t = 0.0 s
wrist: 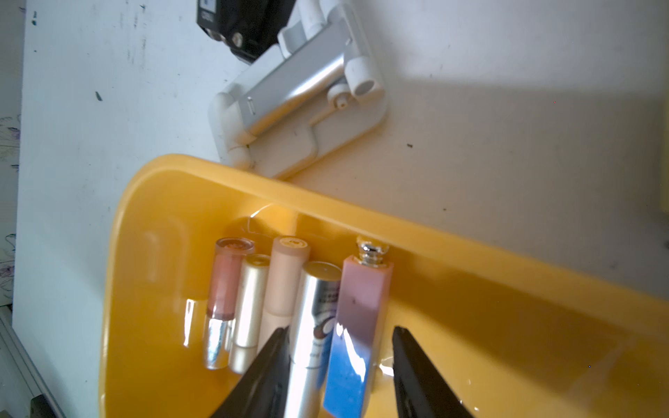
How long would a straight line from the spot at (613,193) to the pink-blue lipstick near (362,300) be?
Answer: 9.7 centimeters
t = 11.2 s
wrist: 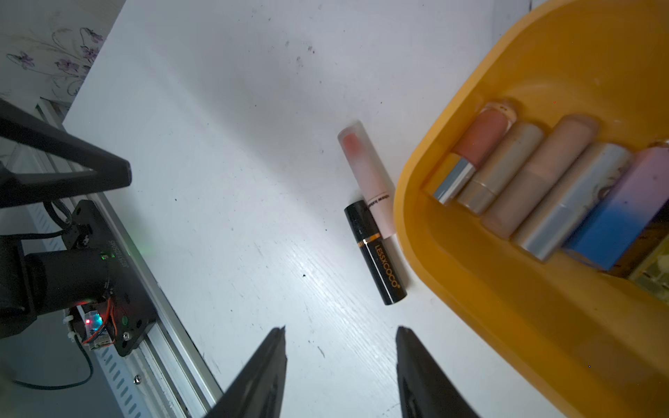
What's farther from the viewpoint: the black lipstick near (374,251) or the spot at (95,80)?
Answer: the spot at (95,80)
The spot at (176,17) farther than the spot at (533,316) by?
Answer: 12.8 centimeters
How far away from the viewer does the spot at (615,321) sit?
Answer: 14.8 centimeters
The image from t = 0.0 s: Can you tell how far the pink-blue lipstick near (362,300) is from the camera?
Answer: 10.1 centimeters
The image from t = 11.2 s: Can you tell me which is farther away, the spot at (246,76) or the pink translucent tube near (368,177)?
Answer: the spot at (246,76)
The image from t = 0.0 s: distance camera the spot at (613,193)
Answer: 8.1 centimeters
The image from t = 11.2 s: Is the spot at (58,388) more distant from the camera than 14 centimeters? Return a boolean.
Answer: true
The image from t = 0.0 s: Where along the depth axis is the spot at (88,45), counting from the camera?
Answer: 24.2 centimeters
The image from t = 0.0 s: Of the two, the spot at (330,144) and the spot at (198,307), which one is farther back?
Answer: the spot at (198,307)
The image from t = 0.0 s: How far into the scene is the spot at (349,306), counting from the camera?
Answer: 10.3 centimeters
